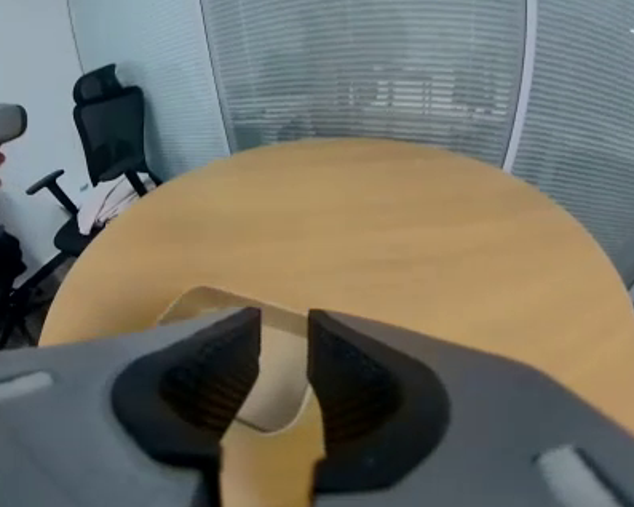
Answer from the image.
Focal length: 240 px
the point at (475, 141) camera range: 68.5 cm
the point at (98, 104) depth value: 80.6 cm
front-most of the point at (471, 219), the point at (305, 120): The point at (471, 219)
the point at (278, 360) depth estimate: 26.2 cm
measured distance the point at (443, 87) to the point at (471, 219): 48.4 cm
